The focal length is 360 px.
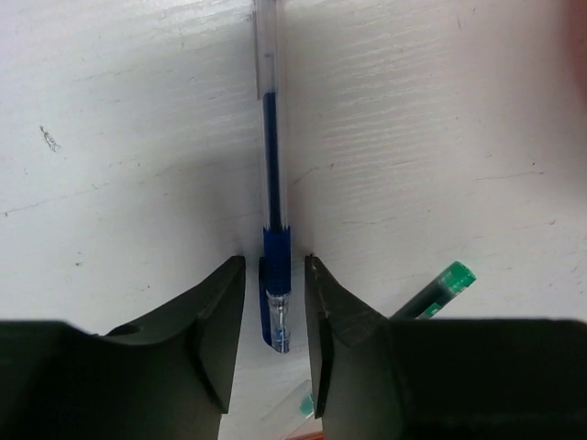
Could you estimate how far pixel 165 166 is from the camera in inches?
5.06

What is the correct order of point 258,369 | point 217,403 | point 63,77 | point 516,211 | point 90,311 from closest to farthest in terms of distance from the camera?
point 217,403 → point 63,77 → point 516,211 → point 90,311 → point 258,369

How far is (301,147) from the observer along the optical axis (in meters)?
0.126

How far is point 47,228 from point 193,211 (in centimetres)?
5.9

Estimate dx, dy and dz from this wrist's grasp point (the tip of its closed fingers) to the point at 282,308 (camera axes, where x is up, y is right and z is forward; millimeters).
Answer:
(-20, 3, 6)

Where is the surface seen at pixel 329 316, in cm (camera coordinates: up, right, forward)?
(-2.1, 1.0, 8.3)

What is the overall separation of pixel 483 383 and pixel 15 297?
0.613 ft

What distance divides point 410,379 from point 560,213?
149mm

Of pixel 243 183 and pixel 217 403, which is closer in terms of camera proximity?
pixel 217 403

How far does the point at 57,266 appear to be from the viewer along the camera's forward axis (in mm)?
149

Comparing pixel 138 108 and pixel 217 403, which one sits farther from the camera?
pixel 138 108

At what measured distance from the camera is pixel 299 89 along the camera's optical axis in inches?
4.58

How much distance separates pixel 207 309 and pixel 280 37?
0.082 metres

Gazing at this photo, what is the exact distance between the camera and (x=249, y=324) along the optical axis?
168mm

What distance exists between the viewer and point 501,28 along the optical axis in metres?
0.109

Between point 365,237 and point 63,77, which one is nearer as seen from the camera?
point 63,77

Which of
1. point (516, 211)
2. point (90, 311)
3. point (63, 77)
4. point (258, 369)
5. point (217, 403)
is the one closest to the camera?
point (217, 403)

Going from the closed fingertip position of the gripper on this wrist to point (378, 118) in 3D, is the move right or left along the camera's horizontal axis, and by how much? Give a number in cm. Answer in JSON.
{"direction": "right", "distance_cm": 3.6}

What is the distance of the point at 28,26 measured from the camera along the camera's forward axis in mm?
106

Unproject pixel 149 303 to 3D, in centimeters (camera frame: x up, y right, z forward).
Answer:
(-3.6, -6.1, 16.0)

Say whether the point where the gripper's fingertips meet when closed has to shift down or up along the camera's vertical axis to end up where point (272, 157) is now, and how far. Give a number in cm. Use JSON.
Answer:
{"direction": "up", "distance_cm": 4.0}

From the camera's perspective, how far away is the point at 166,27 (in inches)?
4.20

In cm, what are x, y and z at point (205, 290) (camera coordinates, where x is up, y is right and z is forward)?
(-1.9, -2.3, 10.3)

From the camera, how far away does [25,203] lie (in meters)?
0.134

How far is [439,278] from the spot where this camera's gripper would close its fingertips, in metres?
0.072

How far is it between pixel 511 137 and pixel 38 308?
20.6 centimetres

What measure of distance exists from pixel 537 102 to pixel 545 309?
0.333 feet
